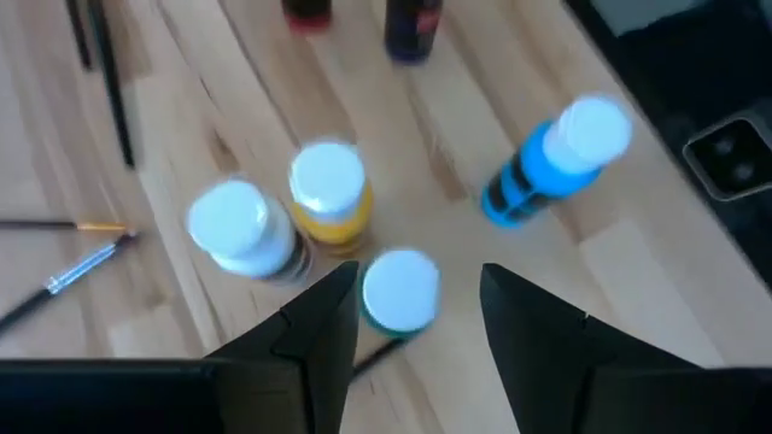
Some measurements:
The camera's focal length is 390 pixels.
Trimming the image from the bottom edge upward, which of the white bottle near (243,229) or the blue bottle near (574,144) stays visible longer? the blue bottle
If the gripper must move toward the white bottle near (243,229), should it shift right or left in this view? left
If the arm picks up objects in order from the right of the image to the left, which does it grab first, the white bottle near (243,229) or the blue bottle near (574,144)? the blue bottle
